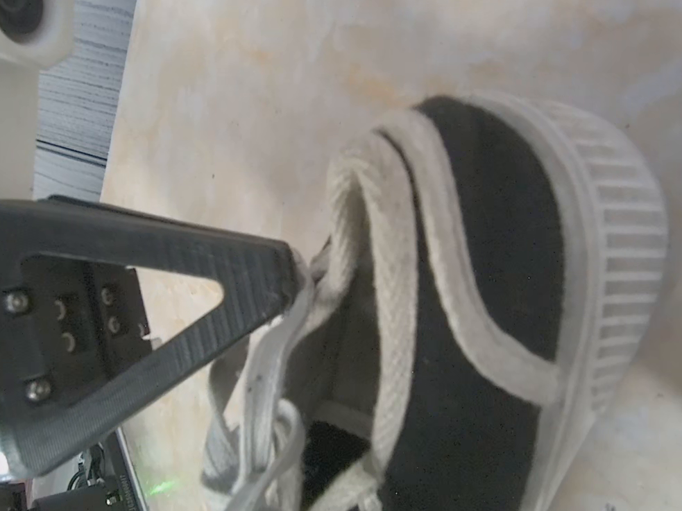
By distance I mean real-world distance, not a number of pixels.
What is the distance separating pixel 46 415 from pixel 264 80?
0.633 ft

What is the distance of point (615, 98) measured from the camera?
12.8 cm

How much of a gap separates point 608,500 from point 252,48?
0.802ft

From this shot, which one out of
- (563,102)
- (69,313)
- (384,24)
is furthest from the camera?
(384,24)

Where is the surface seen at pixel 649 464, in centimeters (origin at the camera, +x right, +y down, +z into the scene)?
(7.7, 4.9, 11.9)

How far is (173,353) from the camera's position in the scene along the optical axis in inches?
4.04

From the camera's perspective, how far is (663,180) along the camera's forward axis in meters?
0.12

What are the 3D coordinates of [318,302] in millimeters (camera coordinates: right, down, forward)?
(-5, 10, 103)

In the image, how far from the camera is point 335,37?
20.8 cm

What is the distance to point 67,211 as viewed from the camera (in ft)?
0.33

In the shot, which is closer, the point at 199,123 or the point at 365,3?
the point at 365,3

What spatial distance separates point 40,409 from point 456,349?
0.09 meters

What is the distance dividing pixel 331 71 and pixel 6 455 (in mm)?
176

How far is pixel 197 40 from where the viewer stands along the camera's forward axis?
1.011 feet

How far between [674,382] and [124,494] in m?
0.39

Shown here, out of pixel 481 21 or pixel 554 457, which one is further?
pixel 481 21

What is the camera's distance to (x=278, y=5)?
24.1cm

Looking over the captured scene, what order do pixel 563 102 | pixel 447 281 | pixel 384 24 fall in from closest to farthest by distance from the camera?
pixel 447 281 < pixel 563 102 < pixel 384 24

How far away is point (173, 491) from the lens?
0.32 m

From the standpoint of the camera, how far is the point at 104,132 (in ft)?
1.63

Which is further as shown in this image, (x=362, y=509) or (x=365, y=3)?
(x=365, y=3)

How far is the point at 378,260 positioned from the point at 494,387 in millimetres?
34

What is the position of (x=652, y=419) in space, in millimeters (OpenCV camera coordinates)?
(77, 38, 119)
